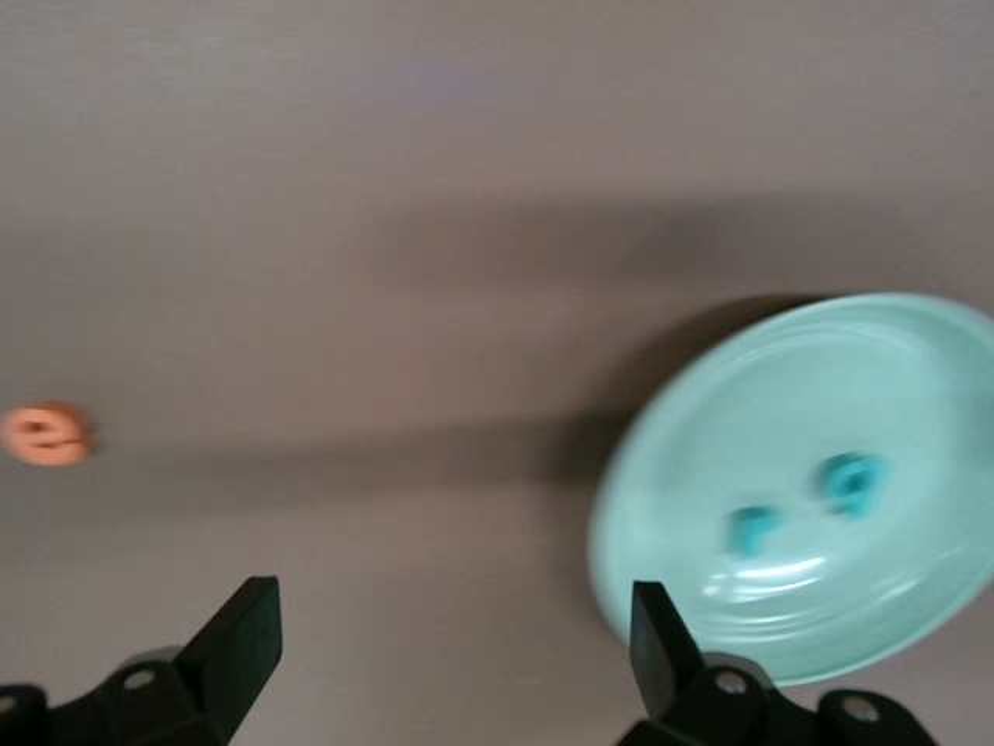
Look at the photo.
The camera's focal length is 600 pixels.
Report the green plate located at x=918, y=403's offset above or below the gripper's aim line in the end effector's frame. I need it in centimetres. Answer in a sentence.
In the gripper's own frame, the vertical correction needed to align with the green plate located at x=918, y=403 is 3.5 centimetres up.
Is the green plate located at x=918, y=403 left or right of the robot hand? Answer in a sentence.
Aligning the TCP with the green plate located at x=918, y=403 requires a shift to the right.
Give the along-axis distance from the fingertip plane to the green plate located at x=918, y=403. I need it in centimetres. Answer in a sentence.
The forward offset of the green plate located at x=918, y=403 from the gripper's fingertips along the gripper's axis is 10.4 centimetres.
